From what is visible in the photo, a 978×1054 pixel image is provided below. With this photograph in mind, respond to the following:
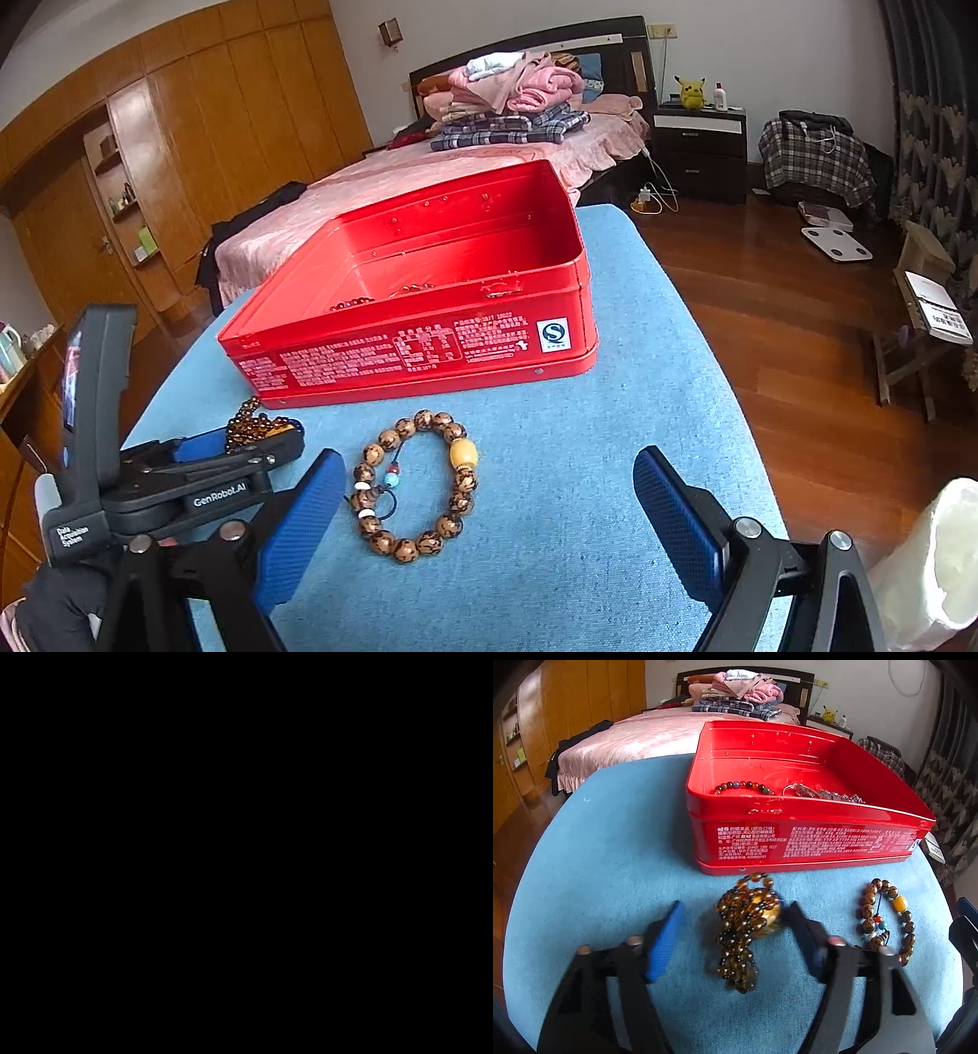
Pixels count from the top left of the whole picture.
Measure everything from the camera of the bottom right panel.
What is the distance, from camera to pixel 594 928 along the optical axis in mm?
101

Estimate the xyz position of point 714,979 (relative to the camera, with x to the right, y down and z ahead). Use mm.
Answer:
(-13, 70, 93)

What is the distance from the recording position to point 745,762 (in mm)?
267

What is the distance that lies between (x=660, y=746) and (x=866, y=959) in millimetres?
644

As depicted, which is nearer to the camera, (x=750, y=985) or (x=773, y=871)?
(x=750, y=985)

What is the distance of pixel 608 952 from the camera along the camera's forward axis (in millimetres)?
60

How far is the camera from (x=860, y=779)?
0.751 feet

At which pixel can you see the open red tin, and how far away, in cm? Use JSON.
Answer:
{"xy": [796, 841], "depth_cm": 11.4}

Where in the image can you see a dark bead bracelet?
[745,785]

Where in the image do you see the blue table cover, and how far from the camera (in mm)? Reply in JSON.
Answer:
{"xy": [613, 857], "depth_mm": 143}

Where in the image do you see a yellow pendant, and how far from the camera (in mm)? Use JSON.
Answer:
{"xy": [770, 915], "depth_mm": 96}

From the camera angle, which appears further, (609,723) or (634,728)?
(609,723)

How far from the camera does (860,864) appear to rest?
145mm

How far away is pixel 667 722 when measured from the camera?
0.767 metres

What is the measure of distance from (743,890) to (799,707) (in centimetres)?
231.8

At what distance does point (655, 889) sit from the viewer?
127 millimetres

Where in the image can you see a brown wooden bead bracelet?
(900,903)

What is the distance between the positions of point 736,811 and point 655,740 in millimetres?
632

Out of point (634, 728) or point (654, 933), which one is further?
point (634, 728)

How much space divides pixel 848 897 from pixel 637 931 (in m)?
0.159

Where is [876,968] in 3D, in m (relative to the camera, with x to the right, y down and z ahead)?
(0.059, 0.046, 0.052)

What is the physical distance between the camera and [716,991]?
8.8cm
